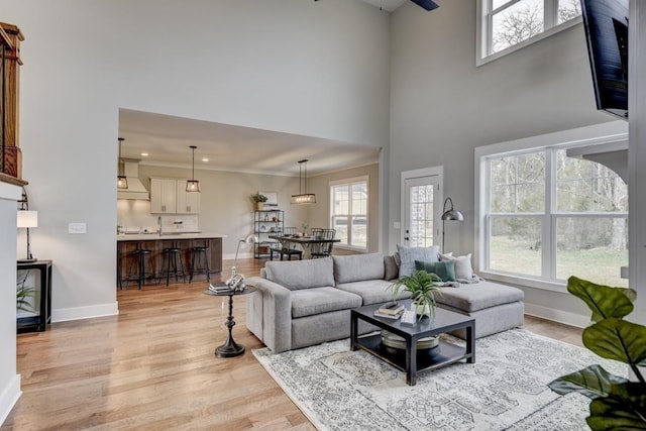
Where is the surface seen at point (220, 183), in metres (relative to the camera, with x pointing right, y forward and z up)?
(-3.06, 10.01, 0.97)

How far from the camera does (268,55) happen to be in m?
5.47

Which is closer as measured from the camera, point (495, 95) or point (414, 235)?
point (495, 95)

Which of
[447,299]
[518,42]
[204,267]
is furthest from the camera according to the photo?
[204,267]

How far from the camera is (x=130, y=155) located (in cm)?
805

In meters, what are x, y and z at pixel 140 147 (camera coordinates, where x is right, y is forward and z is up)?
(-3.87, 7.12, 1.44)

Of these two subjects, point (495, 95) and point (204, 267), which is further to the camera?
point (204, 267)

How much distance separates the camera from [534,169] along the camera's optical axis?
4586 millimetres

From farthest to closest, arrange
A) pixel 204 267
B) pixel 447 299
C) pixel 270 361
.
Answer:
pixel 204 267
pixel 447 299
pixel 270 361

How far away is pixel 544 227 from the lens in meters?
4.42

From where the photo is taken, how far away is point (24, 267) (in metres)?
3.73

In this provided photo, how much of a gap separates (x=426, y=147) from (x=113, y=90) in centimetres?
492

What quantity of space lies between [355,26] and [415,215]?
12.4 ft

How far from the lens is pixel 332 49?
20.1 ft

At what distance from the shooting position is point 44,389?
250cm

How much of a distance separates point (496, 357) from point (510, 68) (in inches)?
154

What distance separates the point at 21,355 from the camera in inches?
121

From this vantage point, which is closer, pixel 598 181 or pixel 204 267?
pixel 598 181

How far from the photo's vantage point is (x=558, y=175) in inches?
171

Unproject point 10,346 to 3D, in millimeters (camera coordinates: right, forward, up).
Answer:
(-2139, 2293, -898)

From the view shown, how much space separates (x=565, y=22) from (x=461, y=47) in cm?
160

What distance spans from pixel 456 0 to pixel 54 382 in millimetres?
7132

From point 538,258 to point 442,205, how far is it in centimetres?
167
